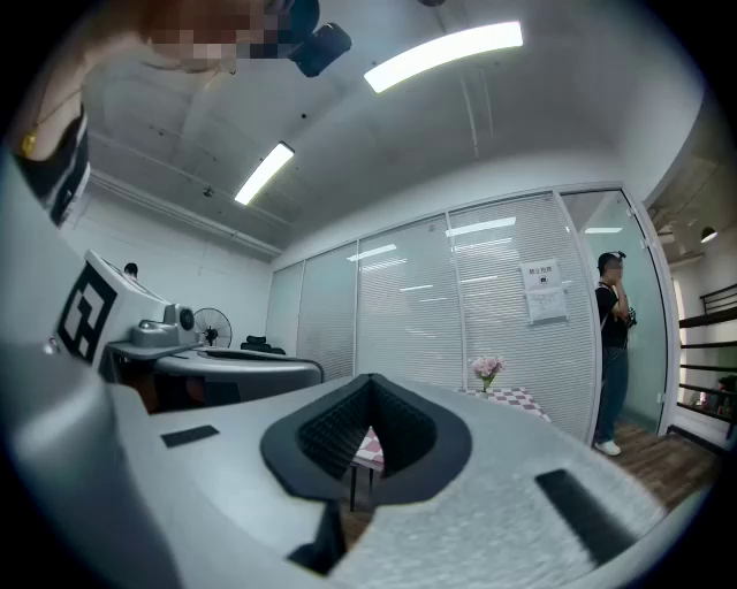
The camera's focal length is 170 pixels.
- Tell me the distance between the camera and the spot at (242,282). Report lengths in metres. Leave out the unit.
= 2.90
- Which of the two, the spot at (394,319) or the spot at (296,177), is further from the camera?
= spot at (296,177)
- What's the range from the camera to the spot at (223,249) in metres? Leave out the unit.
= 2.69
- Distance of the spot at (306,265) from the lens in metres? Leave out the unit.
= 2.67
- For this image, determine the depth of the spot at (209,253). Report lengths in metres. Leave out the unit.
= 2.46
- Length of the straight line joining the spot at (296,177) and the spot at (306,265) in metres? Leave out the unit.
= 1.52
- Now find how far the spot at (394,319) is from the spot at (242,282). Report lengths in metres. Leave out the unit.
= 2.98
